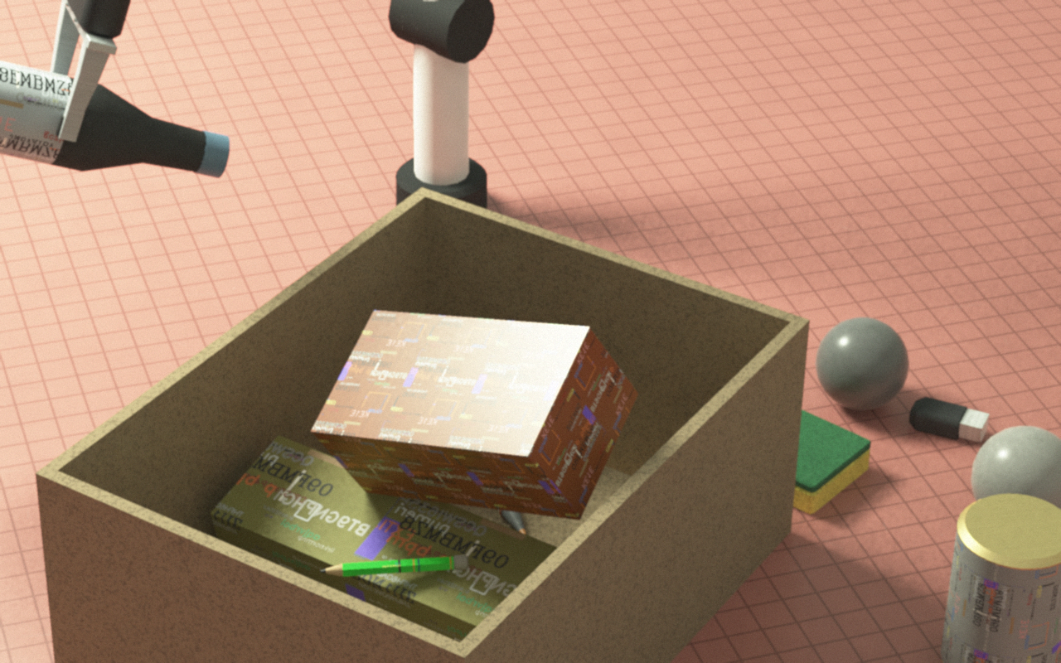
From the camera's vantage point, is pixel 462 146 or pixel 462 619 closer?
pixel 462 619

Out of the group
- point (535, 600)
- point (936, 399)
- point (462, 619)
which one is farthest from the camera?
point (936, 399)

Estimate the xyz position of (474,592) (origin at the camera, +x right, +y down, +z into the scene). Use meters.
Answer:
(-0.034, 0.158, 1.631)

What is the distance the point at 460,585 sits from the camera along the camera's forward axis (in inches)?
64.42

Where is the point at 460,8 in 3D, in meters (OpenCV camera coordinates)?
(-0.053, -0.244, 2.038)

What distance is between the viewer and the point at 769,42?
2.42m

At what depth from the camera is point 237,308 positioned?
2.04 meters

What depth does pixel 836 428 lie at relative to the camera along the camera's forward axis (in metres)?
1.88

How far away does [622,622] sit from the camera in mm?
1616

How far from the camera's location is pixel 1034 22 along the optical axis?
97.14 inches

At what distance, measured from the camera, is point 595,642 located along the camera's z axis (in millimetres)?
1590

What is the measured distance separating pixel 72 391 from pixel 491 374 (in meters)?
0.45

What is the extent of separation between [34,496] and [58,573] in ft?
0.79

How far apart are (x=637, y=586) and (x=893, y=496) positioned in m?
0.30

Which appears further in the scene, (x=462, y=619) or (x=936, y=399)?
(x=936, y=399)

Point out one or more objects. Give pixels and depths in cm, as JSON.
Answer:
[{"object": "bottle", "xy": [100, 129], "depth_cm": 177.8}]

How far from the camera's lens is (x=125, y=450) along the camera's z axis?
163.1 centimetres

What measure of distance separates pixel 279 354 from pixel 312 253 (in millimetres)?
367
